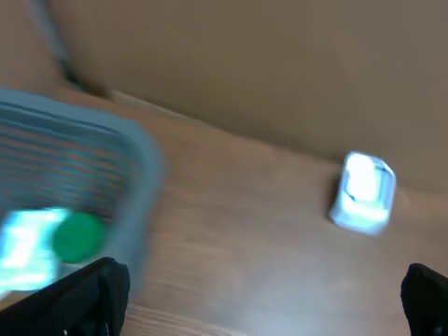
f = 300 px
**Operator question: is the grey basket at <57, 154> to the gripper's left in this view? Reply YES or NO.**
YES

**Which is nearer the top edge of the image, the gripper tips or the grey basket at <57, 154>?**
the grey basket at <57, 154>

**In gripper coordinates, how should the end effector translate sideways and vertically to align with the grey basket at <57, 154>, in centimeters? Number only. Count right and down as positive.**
[-24.4, 7.0]

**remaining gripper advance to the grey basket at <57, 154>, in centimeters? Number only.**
25.7

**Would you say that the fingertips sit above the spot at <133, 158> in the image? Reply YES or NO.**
NO

